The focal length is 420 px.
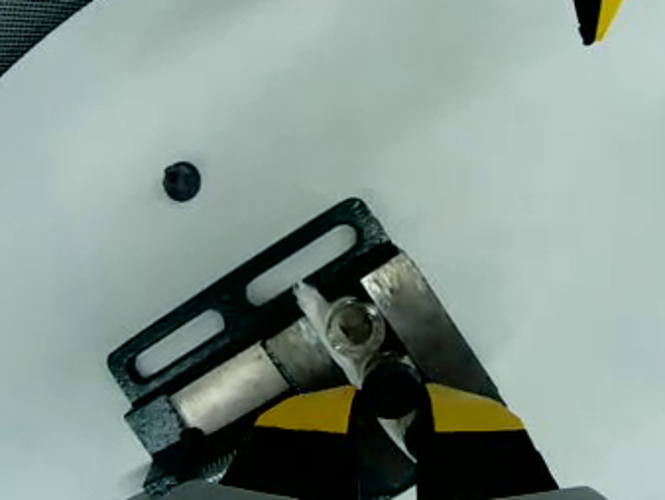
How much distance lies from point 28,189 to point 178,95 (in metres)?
0.11

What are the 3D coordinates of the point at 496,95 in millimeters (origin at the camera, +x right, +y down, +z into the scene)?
(85, -79, 194)

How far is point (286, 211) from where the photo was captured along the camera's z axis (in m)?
0.19

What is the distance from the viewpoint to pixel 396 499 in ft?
0.64

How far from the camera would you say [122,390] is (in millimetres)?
184

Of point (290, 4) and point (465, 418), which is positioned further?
point (290, 4)

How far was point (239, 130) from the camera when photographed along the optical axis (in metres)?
0.19

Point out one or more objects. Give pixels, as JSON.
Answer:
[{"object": "glass vial", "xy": [355, 325]}]

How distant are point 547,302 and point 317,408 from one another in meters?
0.15

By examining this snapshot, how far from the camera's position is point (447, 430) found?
0.09m

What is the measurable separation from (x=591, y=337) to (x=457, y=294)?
0.285ft

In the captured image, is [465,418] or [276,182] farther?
[276,182]

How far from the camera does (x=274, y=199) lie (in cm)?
19.2

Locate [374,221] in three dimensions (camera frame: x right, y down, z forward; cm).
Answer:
(1.9, -1.3, 18.7)

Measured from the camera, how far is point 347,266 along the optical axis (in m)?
0.18

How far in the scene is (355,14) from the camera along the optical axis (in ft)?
0.63

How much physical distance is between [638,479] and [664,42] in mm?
312
